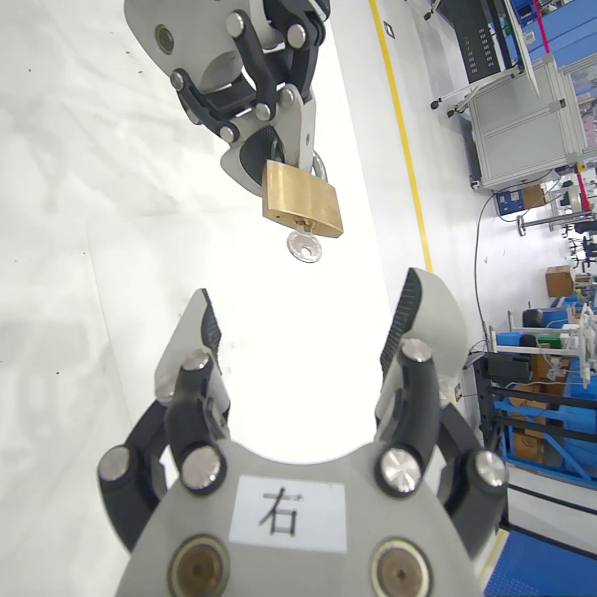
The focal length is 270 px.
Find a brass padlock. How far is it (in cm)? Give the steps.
Pixel: (296, 199)
Opposite edges: (294, 228), (311, 174)
Apparent size = √((311 - 294)² + (228 - 174)²) = 57 px
Actual size ≈ 3.1 cm
Depth = focal length · actual size / apparent size = 270 · 3.1 / 57 = 14.7 cm
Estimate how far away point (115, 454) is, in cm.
7.6
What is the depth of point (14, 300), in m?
0.210
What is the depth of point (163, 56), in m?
0.121
